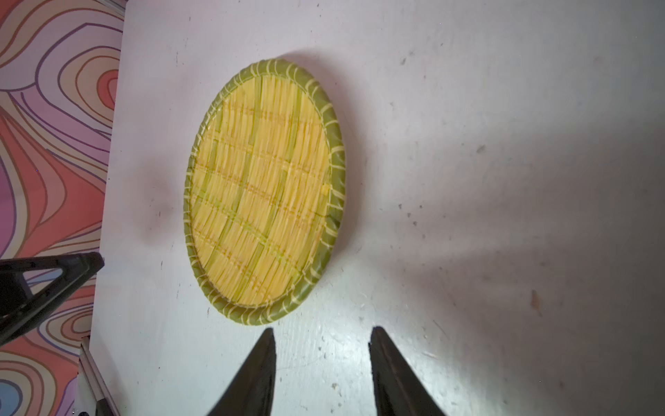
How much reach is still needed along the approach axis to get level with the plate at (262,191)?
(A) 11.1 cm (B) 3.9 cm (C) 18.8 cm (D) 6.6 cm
A

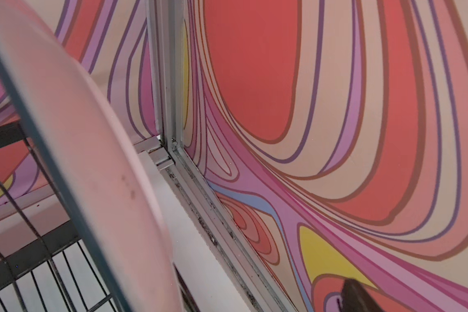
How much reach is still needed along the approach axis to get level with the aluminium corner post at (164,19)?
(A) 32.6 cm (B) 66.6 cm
A

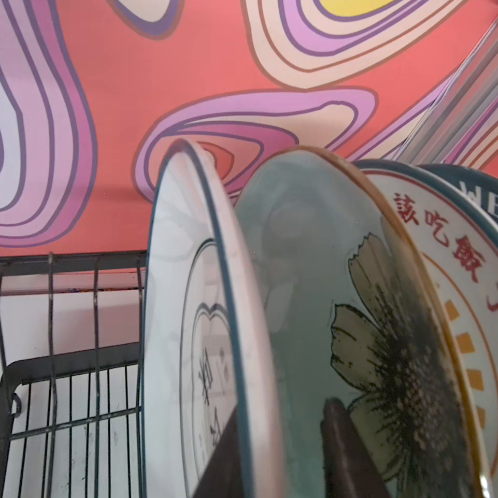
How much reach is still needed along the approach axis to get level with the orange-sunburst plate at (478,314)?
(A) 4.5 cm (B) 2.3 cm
A

